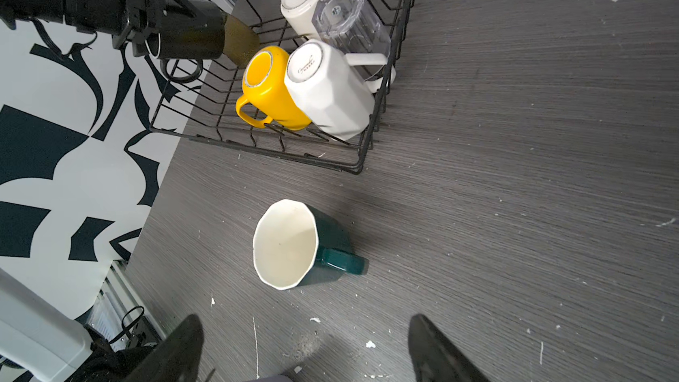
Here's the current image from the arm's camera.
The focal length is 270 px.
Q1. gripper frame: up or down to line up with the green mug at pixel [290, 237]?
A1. down

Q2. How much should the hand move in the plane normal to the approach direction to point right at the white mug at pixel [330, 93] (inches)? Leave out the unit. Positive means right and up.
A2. [0.8, 1.1]

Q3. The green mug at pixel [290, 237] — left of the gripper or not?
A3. Yes

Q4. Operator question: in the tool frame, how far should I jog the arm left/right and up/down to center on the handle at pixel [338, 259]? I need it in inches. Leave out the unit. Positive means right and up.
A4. [1.0, -3.7]

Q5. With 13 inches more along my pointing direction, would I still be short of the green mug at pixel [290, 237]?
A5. No

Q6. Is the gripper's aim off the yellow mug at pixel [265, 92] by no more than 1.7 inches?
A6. No

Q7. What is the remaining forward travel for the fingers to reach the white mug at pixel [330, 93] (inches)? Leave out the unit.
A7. 9.0

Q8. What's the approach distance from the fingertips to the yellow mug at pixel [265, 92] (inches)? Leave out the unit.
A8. 11.2

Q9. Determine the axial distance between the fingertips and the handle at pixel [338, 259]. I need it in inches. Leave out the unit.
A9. 5.2

